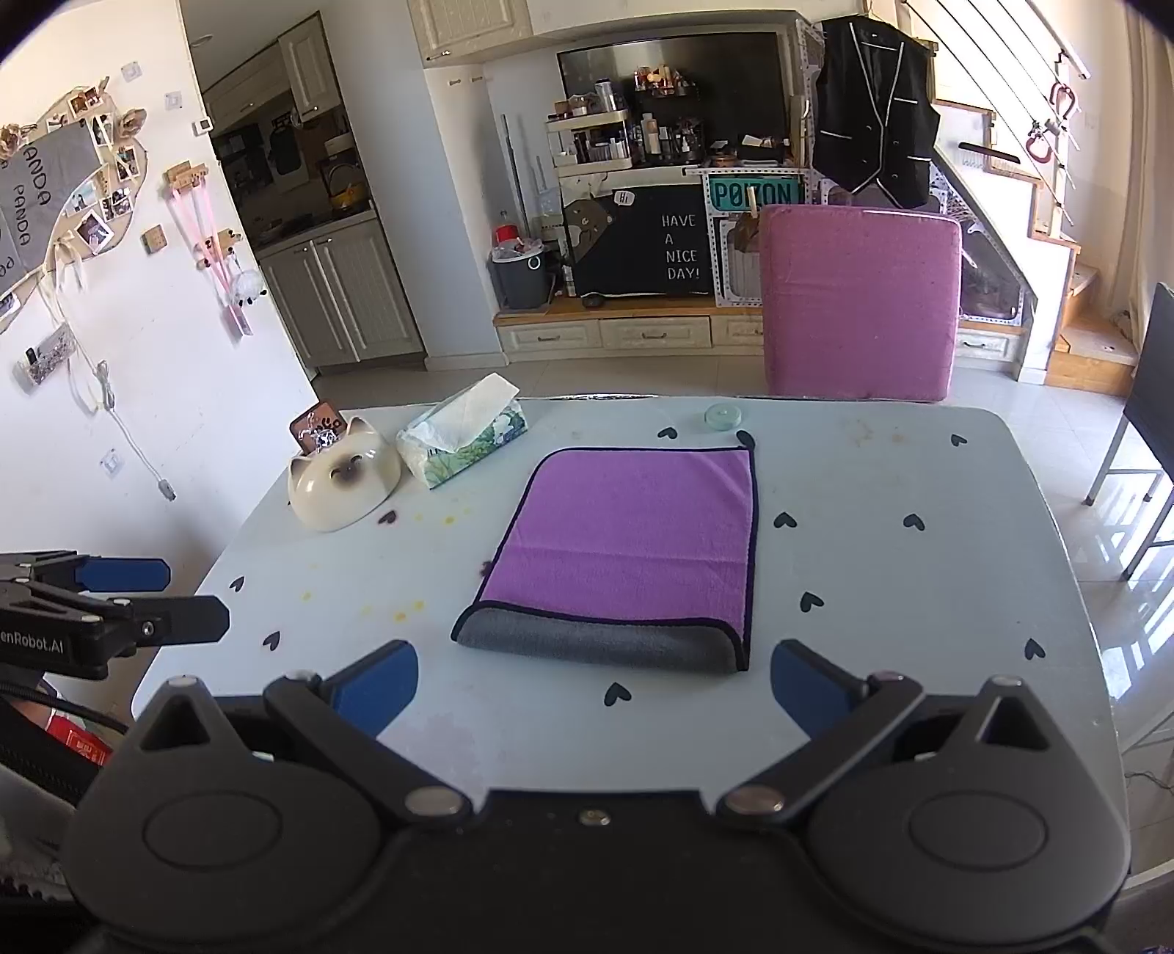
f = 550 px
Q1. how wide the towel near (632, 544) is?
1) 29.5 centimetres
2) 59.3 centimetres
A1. 1)

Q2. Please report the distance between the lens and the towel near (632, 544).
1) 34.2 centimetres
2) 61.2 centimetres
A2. 2)

